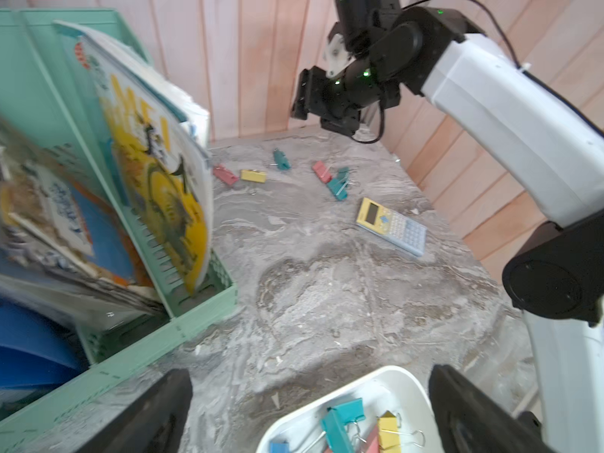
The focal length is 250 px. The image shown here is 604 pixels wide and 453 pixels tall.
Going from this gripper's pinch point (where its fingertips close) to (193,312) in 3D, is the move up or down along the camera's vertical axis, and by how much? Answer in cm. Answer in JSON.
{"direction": "down", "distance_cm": 4.6}

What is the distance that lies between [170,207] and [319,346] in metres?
0.295

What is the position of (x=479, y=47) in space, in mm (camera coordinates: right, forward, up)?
(157, 223, 148)

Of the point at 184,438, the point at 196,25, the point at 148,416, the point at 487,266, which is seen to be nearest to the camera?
the point at 148,416

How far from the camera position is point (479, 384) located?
43.2 cm

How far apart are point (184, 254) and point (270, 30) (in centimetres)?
43.2

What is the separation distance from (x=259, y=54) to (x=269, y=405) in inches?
23.32

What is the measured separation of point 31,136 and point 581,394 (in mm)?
640

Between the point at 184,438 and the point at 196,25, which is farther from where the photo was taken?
the point at 196,25

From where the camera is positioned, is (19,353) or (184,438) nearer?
(19,353)

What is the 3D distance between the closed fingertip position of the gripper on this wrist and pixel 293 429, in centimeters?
32.0

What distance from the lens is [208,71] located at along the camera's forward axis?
0.507 metres

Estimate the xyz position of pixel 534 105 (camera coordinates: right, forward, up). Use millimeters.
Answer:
(193, 207, 94)

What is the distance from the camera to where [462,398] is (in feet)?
0.232

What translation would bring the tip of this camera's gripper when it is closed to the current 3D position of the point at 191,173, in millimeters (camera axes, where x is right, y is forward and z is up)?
(-110, 156, 100)

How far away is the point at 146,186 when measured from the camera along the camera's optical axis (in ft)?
1.159

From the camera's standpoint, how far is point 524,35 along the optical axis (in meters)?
0.463

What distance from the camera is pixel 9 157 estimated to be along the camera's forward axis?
0.228m

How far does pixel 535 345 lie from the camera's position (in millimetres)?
254

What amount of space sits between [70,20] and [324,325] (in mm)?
471

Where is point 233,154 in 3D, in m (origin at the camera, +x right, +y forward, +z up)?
(-0.155, 0.583, 0.151)

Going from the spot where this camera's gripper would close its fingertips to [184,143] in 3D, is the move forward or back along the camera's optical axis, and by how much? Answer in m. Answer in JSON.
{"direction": "forward", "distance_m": 0.137}

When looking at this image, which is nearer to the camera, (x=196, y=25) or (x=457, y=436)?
(x=457, y=436)

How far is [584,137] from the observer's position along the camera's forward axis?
193mm

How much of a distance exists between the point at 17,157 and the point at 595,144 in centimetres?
49.3

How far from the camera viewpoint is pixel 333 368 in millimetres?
395

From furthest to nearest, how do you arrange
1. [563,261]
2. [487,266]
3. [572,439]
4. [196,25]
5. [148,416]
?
[487,266]
[196,25]
[572,439]
[563,261]
[148,416]
